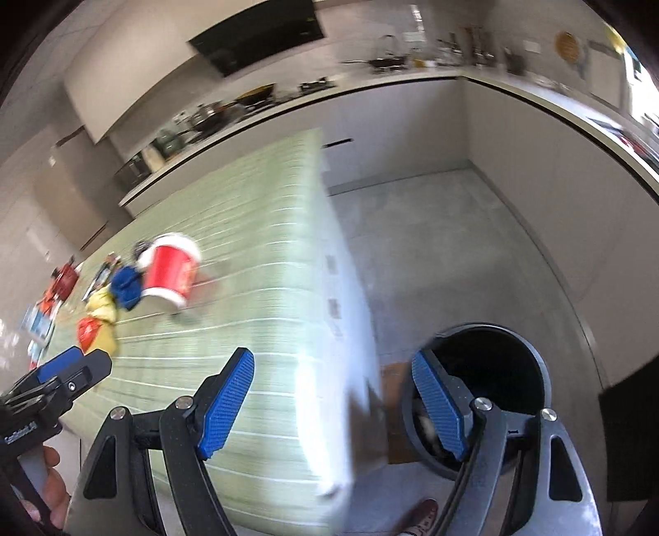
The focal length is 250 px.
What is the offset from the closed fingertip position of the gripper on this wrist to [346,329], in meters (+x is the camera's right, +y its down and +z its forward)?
(0.028, 0.053, 0.367)

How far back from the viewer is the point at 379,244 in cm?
145.7

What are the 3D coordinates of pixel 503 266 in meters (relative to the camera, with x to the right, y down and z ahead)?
(0.899, -0.090, 1.102)

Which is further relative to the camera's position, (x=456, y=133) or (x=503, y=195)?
(x=456, y=133)

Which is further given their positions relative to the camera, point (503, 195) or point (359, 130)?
point (359, 130)

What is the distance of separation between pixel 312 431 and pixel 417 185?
6.116ft

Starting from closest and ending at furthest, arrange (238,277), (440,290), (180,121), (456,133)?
(238,277) → (440,290) → (456,133) → (180,121)

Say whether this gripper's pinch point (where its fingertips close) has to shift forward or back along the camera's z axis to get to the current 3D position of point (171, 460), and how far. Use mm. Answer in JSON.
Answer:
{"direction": "back", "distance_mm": 84}

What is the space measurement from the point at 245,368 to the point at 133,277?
1.297 feet

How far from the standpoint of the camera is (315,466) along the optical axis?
14.3 cm

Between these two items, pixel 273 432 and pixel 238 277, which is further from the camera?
pixel 238 277

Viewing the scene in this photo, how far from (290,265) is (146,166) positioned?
2284 mm

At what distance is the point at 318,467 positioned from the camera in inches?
5.64

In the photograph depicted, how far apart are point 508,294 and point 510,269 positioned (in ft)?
0.550

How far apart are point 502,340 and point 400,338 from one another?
0.761m

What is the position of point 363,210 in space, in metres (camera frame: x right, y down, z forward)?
(0.216, -0.500, 1.686)

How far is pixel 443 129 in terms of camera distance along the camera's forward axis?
55.70 inches

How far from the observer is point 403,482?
0.703 meters

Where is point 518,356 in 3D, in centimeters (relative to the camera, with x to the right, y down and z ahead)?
(30.2, 11.6, 31.5)

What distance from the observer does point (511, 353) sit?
1.083ft

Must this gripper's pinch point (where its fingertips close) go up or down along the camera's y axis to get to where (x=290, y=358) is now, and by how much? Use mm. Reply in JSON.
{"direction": "down", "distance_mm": 23}

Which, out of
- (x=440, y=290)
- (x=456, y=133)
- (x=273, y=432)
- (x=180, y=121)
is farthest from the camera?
(x=180, y=121)

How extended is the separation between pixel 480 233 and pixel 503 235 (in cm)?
14.3

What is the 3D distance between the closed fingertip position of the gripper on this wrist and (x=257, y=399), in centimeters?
9.0

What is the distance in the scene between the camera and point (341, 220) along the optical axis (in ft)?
5.543

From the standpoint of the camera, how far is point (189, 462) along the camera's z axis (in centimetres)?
4.7

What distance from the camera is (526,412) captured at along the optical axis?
0.284m
